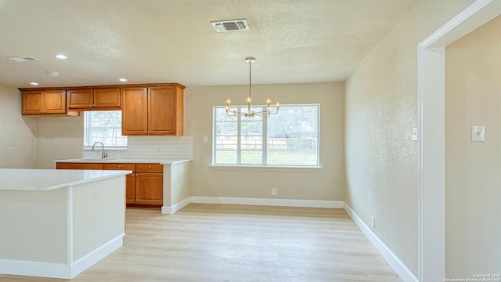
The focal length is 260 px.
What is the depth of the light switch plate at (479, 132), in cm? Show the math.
Endpoints: (478, 125), (478, 141)
Actual span ≈ 12.1 cm
Span in pixels = 141 − 125 = 16 px
Depth = focal length × actual span ÷ span in pixels = 260 × 12.1 ÷ 16 = 196.6 cm
